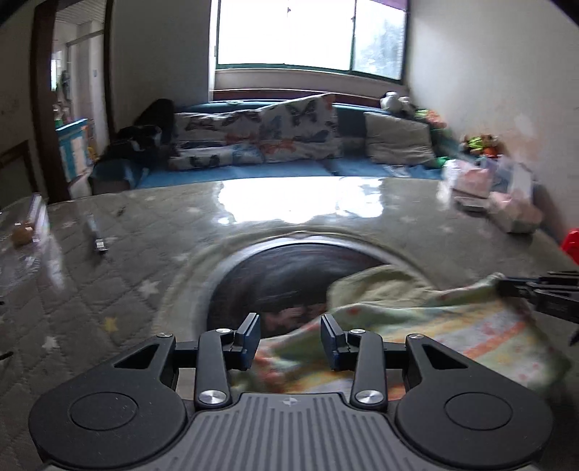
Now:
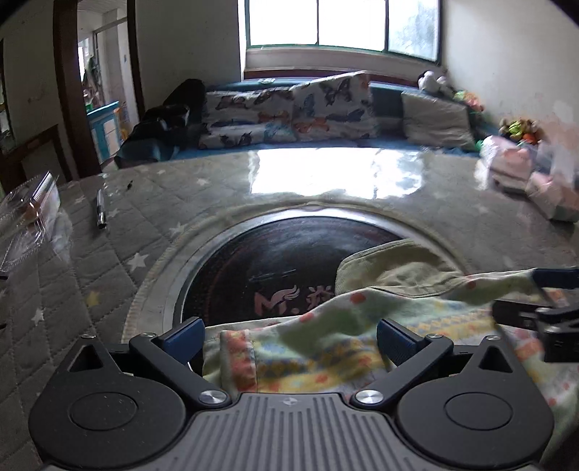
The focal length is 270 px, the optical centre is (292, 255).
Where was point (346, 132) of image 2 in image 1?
[311, 152]
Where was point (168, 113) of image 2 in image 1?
[139, 133]
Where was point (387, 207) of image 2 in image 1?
[365, 232]
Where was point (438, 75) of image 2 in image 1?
[401, 94]
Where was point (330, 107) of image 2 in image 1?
[296, 128]
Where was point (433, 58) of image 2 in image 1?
[397, 77]
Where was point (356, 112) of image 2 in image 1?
[321, 133]
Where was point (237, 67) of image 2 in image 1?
[206, 87]
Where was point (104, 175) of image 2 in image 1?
[90, 199]
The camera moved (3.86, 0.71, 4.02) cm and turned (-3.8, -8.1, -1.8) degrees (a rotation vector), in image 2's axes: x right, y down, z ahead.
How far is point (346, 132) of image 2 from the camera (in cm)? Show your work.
Match in image 1: (311, 152)
Lens distortion: too large to triangulate
Depth by eye ~ 160.2 cm
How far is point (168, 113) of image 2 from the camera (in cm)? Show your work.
Match in image 1: (139, 133)
Lens distortion: too large to triangulate
Depth by eye ~ 118.5 cm
